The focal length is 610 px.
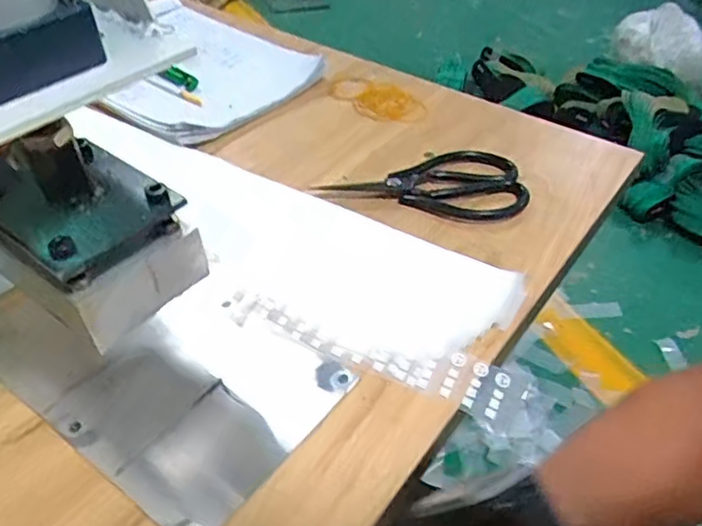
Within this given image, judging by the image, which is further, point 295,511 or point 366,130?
point 366,130

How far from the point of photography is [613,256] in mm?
1538

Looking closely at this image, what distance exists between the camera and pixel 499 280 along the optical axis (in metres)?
0.46

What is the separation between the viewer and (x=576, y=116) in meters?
1.88

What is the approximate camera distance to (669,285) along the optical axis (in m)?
1.46

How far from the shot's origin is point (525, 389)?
128.7 cm

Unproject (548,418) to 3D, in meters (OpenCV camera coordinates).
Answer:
(0.407, 0.320, 1.236)

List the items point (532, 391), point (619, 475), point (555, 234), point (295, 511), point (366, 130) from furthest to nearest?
point (532, 391) → point (366, 130) → point (555, 234) → point (295, 511) → point (619, 475)

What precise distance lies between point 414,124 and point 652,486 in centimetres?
44.8

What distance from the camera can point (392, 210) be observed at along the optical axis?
1.761 ft

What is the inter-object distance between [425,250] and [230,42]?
44.7 centimetres

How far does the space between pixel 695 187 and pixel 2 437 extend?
5.418 ft

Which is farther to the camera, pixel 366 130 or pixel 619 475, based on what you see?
pixel 366 130

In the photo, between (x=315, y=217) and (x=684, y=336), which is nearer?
(x=315, y=217)

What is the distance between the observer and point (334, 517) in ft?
1.12

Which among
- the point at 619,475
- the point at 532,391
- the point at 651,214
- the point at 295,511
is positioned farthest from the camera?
the point at 651,214

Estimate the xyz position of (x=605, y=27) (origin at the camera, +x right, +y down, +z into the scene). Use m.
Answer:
(0.940, -0.871, 2.196)

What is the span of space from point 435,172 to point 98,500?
370 millimetres

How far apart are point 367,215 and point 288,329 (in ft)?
0.42

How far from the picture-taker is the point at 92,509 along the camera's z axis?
13.82 inches

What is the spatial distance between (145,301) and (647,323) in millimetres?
1320

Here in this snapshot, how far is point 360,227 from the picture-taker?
521 millimetres

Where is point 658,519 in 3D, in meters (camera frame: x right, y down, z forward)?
(0.159, 0.133, 0.306)
